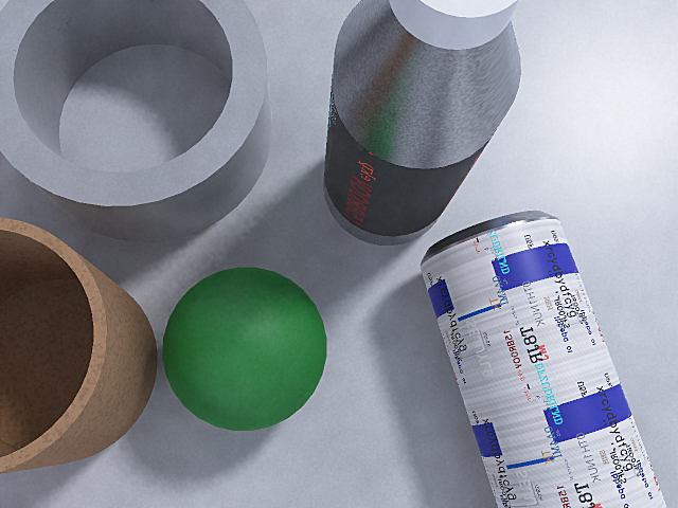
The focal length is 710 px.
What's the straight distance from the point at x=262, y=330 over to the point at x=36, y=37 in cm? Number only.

13.9

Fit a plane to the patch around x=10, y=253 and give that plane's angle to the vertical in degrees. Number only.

0

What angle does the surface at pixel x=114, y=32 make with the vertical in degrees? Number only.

0

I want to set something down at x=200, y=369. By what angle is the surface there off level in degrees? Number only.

35

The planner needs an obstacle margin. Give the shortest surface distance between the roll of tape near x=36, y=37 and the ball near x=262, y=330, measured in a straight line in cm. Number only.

2.6

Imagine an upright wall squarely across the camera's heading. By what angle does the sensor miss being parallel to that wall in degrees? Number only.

76

